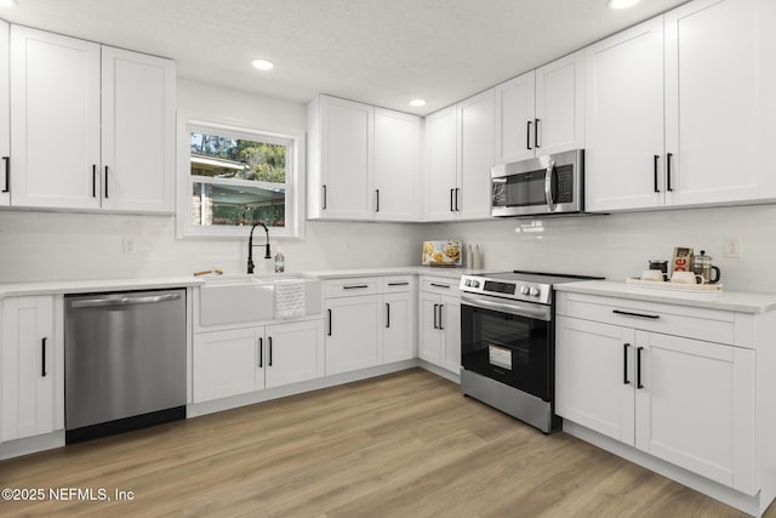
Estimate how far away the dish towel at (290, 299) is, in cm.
313.1
